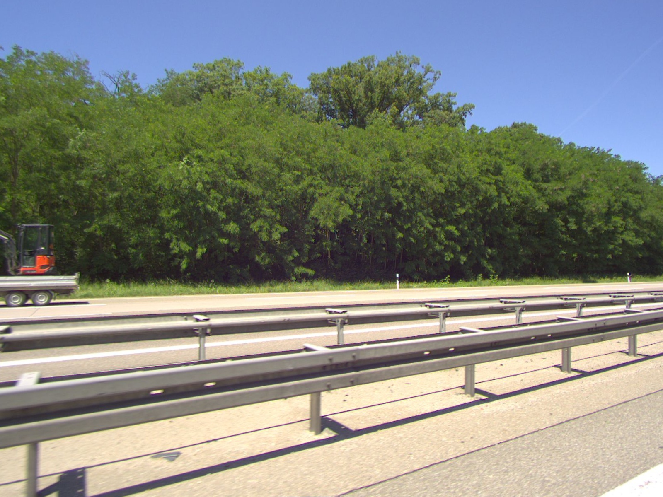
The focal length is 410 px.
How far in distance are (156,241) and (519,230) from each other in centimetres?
4210

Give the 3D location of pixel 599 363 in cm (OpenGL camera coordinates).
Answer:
(377, -156, -590)

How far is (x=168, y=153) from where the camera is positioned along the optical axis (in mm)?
28714

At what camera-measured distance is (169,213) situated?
83.2ft

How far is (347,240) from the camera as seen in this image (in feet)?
113

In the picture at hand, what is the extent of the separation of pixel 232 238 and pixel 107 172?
9.86 metres

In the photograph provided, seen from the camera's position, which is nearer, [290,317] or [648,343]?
[290,317]

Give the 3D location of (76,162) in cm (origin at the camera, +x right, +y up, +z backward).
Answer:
(-1651, 532, -2568)

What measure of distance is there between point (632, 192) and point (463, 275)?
30.0 m

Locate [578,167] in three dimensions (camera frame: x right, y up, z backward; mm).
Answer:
(25355, 8050, -43215)

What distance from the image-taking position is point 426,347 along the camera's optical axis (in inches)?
145

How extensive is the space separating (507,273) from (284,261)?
25.4 meters

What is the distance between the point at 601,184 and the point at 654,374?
167 ft

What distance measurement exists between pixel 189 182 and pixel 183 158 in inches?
175

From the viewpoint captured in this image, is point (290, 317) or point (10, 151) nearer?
point (290, 317)

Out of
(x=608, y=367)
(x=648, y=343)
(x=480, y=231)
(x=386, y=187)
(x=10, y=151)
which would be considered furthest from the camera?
(x=480, y=231)

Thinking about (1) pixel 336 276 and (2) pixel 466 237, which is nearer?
(1) pixel 336 276

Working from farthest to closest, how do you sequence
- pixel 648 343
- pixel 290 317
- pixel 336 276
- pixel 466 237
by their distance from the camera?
pixel 466 237, pixel 336 276, pixel 648 343, pixel 290 317

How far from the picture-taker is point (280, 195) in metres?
29.9

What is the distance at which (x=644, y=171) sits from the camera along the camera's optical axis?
60940mm

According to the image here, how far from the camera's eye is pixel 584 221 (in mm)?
44340

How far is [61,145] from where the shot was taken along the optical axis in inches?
909

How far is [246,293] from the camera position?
68.6ft
